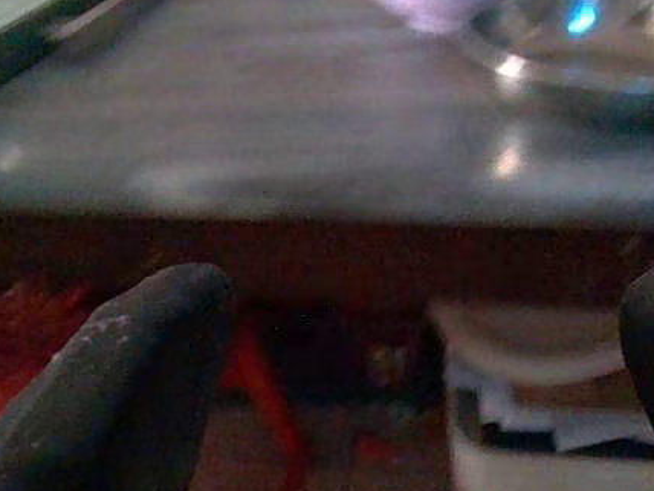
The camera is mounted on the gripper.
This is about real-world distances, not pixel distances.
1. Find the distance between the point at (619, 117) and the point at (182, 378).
About 24.2cm
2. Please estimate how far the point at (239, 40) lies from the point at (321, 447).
About 67.3cm
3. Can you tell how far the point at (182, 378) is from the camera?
About 8.1cm
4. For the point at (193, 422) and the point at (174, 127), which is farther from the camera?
The point at (174, 127)
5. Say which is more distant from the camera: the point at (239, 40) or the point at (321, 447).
The point at (321, 447)
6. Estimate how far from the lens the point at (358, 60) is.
About 35.2cm
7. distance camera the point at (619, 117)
About 26.0cm
